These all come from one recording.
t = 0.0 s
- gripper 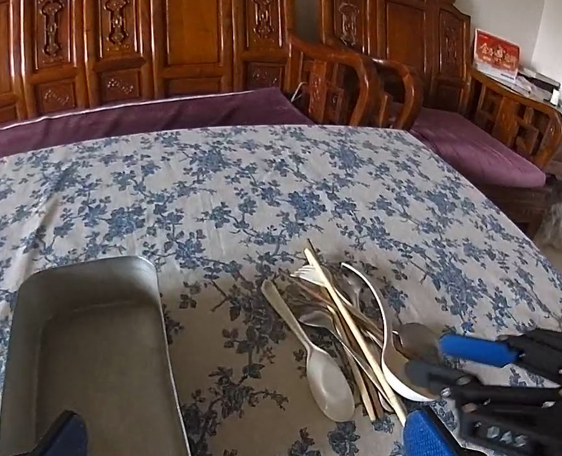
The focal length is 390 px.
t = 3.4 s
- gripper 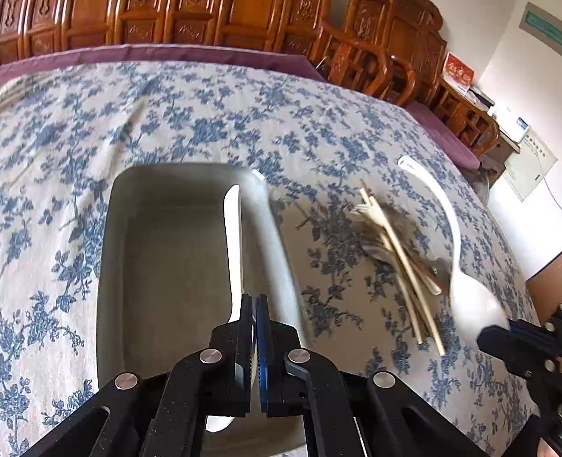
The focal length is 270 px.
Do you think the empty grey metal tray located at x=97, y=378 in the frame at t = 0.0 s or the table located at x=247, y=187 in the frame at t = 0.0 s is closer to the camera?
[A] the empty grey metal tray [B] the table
A
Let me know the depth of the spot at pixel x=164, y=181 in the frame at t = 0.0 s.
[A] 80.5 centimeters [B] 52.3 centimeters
B
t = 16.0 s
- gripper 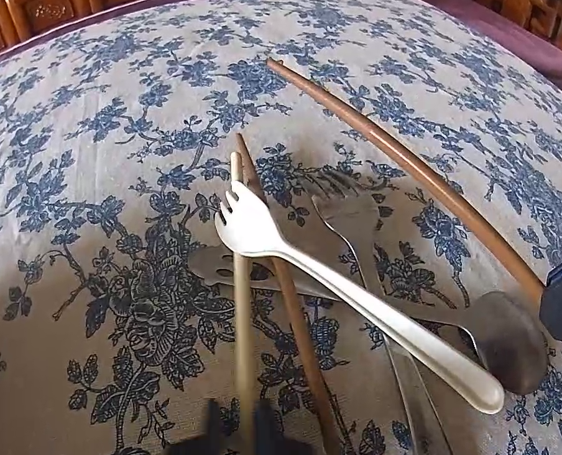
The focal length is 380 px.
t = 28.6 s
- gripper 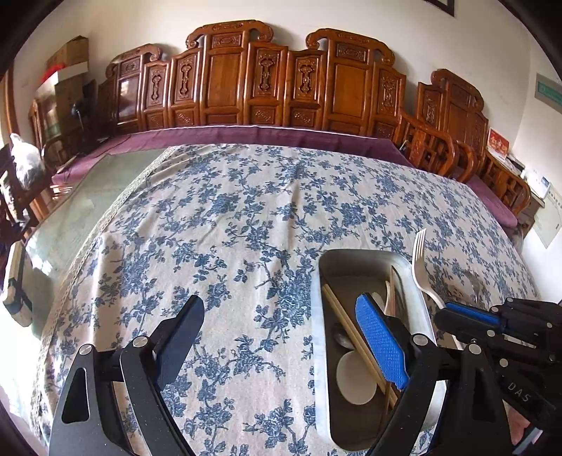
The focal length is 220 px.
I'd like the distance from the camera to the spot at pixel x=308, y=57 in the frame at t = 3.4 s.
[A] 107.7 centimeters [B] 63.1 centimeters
A
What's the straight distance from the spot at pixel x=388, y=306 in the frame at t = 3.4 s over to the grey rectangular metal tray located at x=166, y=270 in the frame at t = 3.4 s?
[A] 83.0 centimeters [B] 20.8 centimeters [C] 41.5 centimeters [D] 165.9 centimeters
B
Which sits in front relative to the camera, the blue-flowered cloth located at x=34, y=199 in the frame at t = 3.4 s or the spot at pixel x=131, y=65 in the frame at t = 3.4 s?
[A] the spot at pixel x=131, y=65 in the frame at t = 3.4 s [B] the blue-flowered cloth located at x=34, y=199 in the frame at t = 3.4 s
B
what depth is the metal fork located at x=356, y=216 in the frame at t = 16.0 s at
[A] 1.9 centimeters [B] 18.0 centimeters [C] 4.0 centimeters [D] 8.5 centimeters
B
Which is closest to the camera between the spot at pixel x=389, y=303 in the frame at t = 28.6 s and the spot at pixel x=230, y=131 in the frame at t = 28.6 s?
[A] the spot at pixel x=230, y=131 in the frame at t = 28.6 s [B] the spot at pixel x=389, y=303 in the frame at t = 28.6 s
B
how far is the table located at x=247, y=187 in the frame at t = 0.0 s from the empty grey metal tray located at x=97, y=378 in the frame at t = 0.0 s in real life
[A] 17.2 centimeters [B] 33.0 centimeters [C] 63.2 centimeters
B
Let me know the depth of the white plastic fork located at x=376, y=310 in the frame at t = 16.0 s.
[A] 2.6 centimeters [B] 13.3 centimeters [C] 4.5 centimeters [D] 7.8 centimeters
B
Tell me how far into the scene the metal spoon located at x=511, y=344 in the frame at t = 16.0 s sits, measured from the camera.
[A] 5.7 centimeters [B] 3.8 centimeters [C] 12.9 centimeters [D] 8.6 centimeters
C
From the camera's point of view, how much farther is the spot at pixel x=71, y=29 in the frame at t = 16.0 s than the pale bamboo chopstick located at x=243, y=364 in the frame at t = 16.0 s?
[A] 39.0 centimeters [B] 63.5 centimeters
B
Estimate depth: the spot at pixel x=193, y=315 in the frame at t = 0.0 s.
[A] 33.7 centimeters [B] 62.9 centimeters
A
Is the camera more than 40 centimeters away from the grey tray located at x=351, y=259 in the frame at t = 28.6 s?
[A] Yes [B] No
B
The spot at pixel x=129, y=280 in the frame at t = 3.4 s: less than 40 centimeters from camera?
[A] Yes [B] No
A
